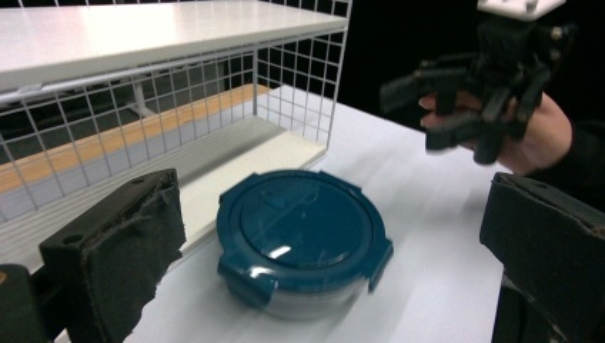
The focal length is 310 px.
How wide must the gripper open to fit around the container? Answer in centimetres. 14.0 cm
